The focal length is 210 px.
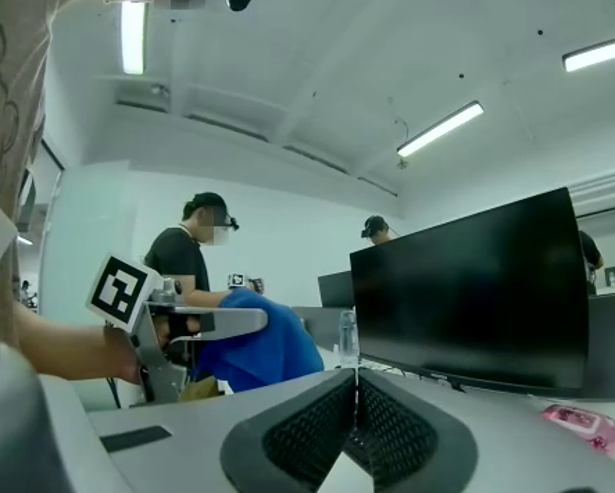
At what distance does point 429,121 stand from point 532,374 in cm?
329.7

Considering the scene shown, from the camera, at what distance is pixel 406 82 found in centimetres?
198.6

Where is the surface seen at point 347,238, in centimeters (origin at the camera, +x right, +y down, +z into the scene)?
(60.5, -13.1, 315.8)

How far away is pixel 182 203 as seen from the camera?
227.7 centimetres

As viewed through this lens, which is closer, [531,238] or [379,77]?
[531,238]

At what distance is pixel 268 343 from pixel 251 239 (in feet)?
7.726

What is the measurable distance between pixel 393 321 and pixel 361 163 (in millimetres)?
3404

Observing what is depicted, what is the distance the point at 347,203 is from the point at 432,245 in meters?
3.077

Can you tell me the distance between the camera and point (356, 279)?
2.189 feet

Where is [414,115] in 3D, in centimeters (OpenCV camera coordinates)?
(138.2, -186.1, 241.6)

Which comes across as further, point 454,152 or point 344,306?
point 454,152

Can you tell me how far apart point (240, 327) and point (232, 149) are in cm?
306.0

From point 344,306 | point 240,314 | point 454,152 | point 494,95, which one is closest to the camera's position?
point 240,314

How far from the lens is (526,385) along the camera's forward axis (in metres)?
0.194

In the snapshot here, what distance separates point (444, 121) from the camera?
179.8 centimetres

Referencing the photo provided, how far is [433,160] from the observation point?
10.408 ft

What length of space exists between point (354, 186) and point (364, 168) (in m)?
0.360

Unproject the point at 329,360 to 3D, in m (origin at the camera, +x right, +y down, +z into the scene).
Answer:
(0.095, 0.583, 0.987)

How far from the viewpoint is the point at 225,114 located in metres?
2.768

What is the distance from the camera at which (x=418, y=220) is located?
363.5 centimetres

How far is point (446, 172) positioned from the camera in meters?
3.045

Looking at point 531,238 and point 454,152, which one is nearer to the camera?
point 531,238

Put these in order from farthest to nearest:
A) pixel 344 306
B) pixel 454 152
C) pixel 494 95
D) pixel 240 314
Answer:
pixel 454 152
pixel 494 95
pixel 344 306
pixel 240 314
